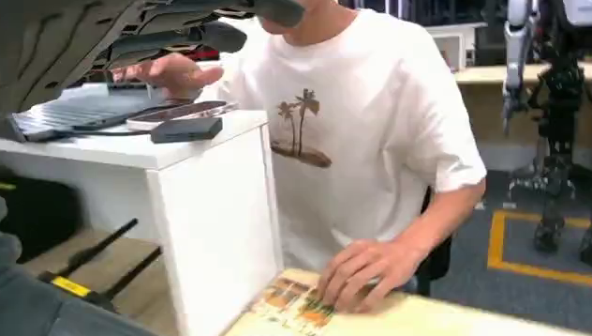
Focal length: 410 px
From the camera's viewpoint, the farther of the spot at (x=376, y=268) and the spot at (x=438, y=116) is the spot at (x=438, y=116).
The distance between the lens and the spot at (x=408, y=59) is 66.6 cm.
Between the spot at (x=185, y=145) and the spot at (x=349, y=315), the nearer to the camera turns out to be the spot at (x=185, y=145).
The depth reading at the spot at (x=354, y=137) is 69.7 cm.
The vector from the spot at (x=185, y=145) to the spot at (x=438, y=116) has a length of 41.9 cm.
